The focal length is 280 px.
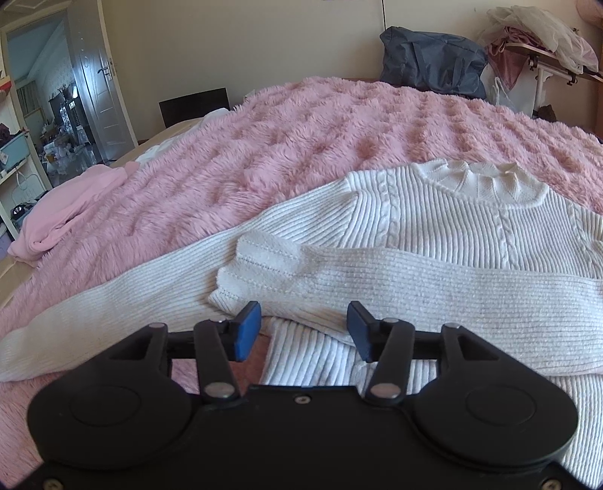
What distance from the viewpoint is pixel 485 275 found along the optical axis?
0.164m

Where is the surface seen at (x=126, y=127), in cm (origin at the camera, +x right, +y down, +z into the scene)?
(-159.9, -105.7, 201.0)

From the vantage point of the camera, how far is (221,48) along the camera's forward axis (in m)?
1.483

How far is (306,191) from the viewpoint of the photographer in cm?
28.1

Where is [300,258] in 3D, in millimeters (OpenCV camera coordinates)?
(-2, 11, 214)

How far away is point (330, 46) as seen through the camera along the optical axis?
1.293m

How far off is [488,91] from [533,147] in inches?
42.38

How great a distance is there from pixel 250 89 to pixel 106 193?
1544 mm

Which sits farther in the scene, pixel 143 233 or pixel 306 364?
pixel 143 233

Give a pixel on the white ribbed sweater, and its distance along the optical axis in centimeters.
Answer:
(471, 227), 20.9 centimeters

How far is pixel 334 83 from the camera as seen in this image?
628mm

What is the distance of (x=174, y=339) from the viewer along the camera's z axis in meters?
0.085

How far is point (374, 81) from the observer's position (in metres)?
1.253

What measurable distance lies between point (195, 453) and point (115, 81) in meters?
2.744

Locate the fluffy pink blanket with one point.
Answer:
[301,124]

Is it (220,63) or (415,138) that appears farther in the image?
(220,63)

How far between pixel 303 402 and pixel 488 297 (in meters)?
0.153

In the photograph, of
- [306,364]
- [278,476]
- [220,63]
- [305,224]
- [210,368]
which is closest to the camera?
[278,476]

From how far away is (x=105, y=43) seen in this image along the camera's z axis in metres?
1.463
